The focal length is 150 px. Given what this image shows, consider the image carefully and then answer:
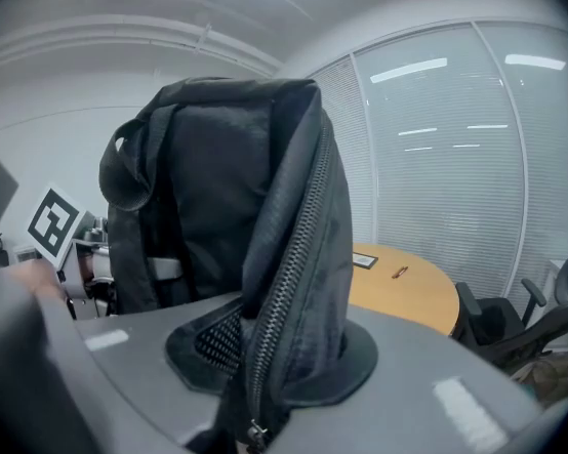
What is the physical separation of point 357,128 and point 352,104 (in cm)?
22.3

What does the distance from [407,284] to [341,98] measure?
140.9 centimetres

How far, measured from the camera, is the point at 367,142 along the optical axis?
101.1cm

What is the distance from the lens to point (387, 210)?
1.021m

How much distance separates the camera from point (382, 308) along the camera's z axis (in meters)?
0.455

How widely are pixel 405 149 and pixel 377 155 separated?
0.202 meters

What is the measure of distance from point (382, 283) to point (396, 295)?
0.313 ft

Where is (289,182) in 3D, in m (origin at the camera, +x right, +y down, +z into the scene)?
(0.003, -0.023, 0.079)

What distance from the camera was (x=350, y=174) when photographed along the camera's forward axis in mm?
1179

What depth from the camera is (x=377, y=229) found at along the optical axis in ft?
3.600

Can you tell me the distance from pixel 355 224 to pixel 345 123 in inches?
33.45

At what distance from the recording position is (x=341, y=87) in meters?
1.001

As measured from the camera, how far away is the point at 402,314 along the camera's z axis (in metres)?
0.410

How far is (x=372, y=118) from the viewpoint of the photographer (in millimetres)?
923

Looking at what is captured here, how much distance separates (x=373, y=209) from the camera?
1094 mm

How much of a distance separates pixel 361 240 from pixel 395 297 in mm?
768

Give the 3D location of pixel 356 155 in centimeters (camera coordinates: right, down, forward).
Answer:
(57.9, -56.0, 110.2)

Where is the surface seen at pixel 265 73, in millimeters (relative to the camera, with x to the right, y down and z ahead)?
(-206, -1895, 1400)
